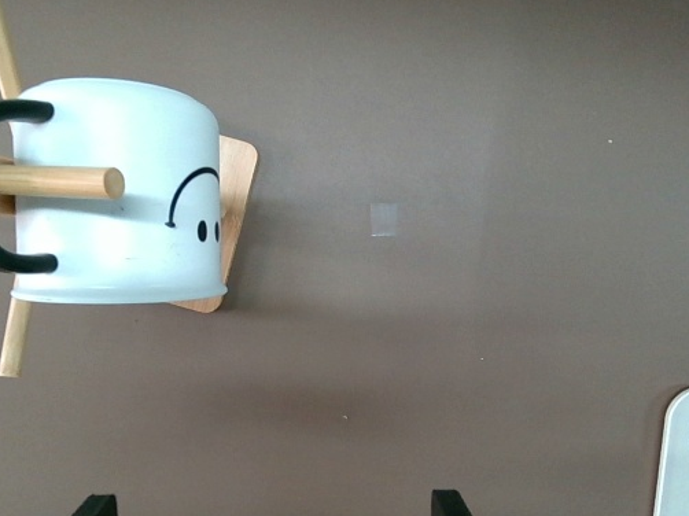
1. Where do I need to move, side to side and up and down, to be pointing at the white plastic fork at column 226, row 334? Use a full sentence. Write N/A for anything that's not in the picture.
N/A
